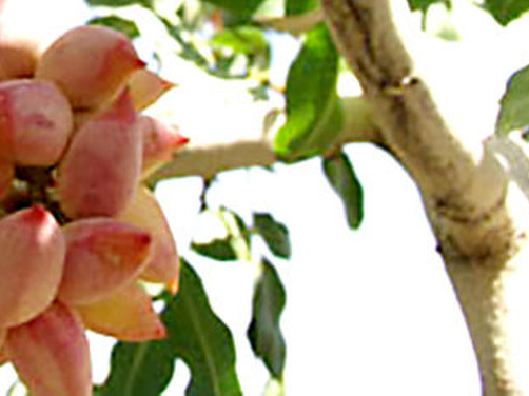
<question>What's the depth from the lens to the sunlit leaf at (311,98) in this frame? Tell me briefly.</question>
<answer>The sunlit leaf at (311,98) sits about 54.8 centimetres away.</answer>
